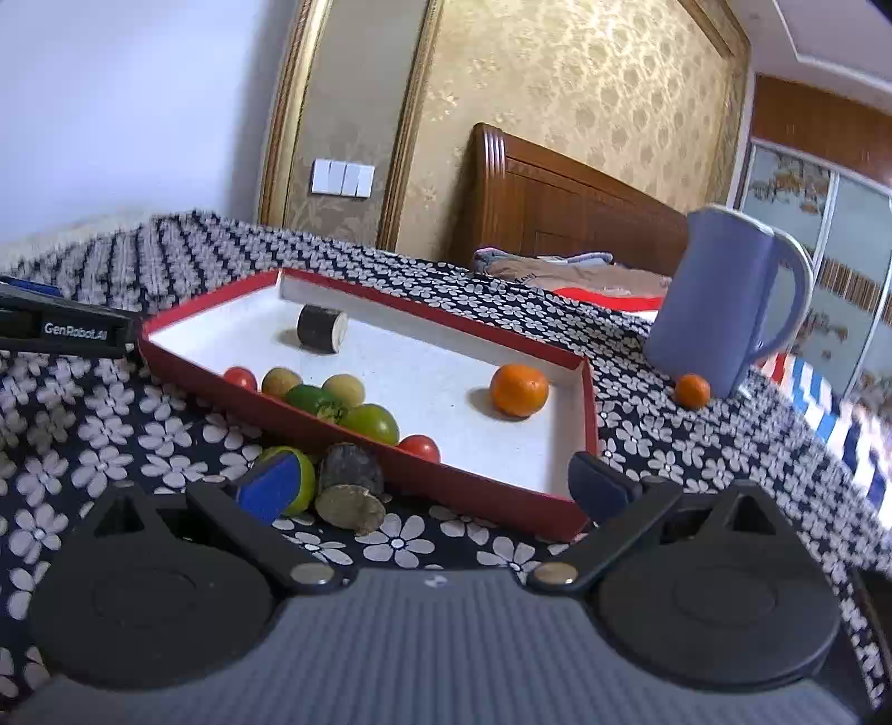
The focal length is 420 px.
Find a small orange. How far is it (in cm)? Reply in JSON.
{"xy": [518, 388], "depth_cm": 29.9}
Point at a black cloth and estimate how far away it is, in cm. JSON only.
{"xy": [78, 424], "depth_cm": 18.6}
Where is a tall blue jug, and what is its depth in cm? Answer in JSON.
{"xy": [707, 328], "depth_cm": 43.8}
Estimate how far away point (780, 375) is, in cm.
136.0
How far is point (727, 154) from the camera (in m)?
2.107
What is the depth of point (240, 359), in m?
0.305
